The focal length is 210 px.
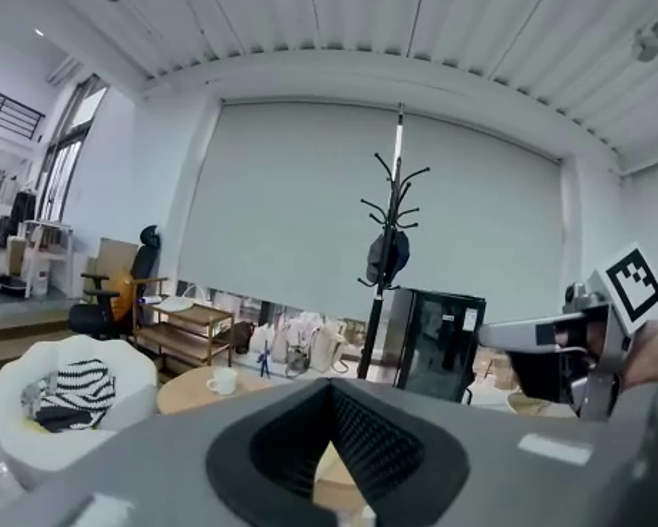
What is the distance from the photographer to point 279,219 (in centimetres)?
168.2

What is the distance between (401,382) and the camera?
0.929m

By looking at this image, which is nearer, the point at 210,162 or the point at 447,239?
the point at 447,239

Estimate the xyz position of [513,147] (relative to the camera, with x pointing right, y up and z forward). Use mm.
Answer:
(1743, 1125, 1542)

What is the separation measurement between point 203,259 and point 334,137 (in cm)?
153.4

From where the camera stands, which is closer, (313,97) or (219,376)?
(219,376)

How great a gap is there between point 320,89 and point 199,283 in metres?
2.037

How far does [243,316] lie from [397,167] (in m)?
1.920

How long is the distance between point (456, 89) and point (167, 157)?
8.429 feet

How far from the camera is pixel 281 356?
138.3 centimetres

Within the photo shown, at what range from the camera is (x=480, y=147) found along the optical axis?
5.150ft

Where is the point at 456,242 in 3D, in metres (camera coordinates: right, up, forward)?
(0.989, 0.175, 1.531)

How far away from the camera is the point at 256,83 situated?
1.638 meters

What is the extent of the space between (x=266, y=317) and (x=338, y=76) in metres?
2.108

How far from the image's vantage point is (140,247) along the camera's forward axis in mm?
1572

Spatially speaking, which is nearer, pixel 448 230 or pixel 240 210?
pixel 448 230

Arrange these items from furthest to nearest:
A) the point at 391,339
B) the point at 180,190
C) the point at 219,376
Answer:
the point at 180,190
the point at 391,339
the point at 219,376

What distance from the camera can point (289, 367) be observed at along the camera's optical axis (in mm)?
1281

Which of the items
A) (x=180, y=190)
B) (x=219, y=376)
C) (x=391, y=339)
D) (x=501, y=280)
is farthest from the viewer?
(x=180, y=190)

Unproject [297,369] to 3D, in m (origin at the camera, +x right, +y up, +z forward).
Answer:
(-0.212, -0.707, 1.334)

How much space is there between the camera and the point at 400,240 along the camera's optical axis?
105.4 centimetres

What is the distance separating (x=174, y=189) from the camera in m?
1.574

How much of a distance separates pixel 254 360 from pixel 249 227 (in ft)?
3.412
